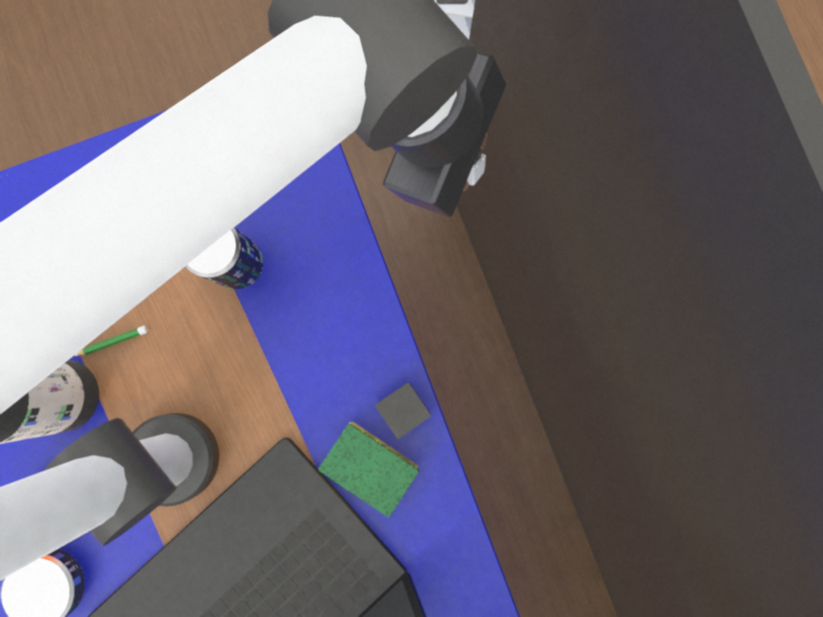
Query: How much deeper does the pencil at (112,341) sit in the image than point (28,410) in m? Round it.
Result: 0.15 m.
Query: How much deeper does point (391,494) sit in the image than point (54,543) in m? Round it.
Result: 0.27 m.
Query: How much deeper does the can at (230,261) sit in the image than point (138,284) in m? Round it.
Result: 0.43 m.
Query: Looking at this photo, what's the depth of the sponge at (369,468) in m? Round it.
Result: 0.80 m.
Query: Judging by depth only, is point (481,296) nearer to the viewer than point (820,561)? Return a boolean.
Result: False
